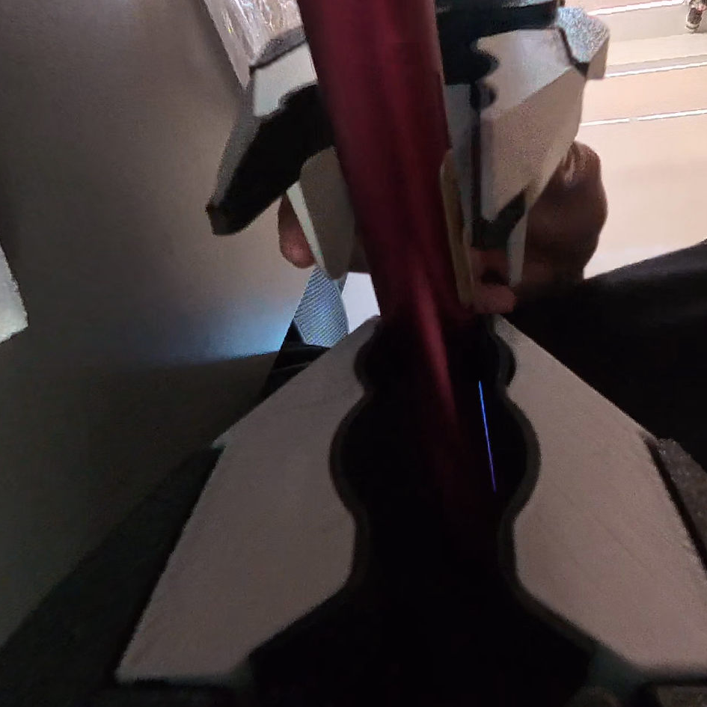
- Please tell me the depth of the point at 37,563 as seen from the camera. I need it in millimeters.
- 168 millimeters or so.
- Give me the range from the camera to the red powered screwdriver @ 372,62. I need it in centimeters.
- I'd estimate 9.4 centimeters.
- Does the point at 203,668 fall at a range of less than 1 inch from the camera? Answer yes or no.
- no
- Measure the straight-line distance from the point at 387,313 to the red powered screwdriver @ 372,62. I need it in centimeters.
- They're about 4.8 centimeters apart.
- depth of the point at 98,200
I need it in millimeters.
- Depth: 203 millimeters.
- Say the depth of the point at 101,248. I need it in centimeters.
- Approximately 20.2 centimeters.
